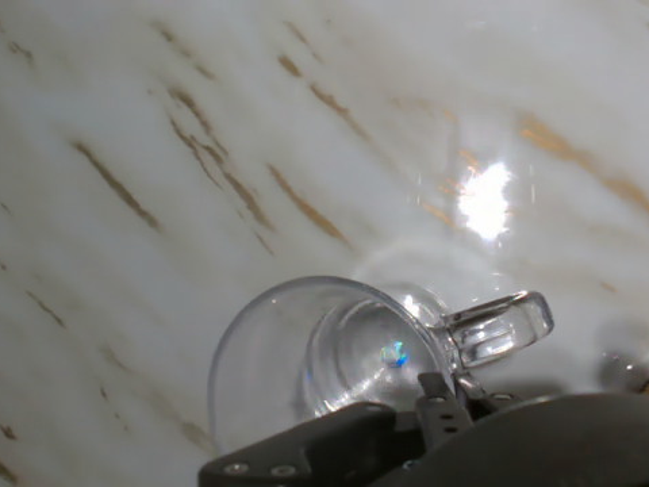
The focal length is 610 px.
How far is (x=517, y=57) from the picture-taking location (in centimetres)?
37.2

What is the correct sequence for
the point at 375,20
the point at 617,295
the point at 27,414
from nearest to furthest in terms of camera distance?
the point at 617,295 → the point at 375,20 → the point at 27,414

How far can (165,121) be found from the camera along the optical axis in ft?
1.362

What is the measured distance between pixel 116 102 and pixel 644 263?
1.153 ft

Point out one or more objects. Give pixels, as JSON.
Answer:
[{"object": "glass", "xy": [308, 359]}]

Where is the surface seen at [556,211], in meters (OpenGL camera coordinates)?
(0.139, 0.019, -0.363)

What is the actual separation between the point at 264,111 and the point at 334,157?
0.185 feet

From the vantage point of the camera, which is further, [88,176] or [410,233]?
[88,176]

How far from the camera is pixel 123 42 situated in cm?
42.4

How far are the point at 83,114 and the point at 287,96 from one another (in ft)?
0.472

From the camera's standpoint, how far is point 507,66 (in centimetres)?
37.3

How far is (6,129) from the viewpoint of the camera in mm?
438

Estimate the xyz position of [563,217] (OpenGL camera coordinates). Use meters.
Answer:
(0.143, 0.016, -0.362)

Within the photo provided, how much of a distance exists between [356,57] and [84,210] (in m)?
0.209

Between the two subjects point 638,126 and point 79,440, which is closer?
point 638,126

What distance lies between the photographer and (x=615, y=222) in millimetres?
356

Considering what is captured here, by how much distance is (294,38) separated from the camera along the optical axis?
1.316 feet

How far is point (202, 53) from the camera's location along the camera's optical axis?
0.413m
